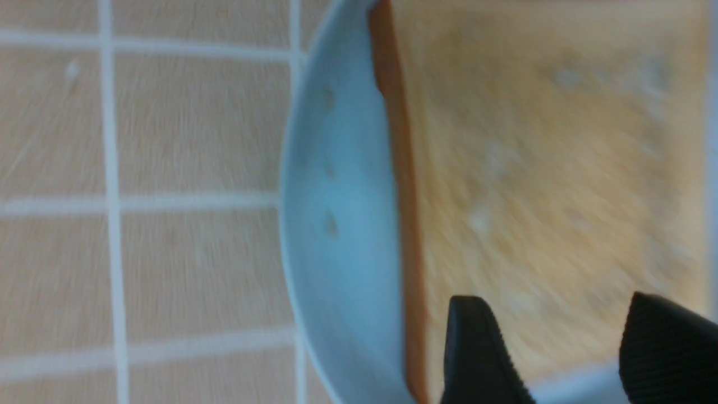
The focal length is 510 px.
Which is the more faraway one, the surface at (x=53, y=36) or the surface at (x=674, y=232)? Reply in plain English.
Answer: The surface at (x=674, y=232) is deeper.
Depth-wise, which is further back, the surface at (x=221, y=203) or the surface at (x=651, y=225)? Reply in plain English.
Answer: It's the surface at (x=651, y=225).
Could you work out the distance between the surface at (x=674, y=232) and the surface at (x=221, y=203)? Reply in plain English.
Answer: Around 0.146 m.
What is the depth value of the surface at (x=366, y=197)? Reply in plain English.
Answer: The surface at (x=366, y=197) sits about 0.153 m away.
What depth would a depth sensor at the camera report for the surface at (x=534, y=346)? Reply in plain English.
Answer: Roughly 0.155 m.
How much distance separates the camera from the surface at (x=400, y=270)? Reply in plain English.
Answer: Approximately 0.157 m.
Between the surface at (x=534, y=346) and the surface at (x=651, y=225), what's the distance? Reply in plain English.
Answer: Estimated: 0.056 m.
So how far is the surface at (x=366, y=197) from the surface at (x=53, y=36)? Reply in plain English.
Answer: My estimate is 0.091 m.
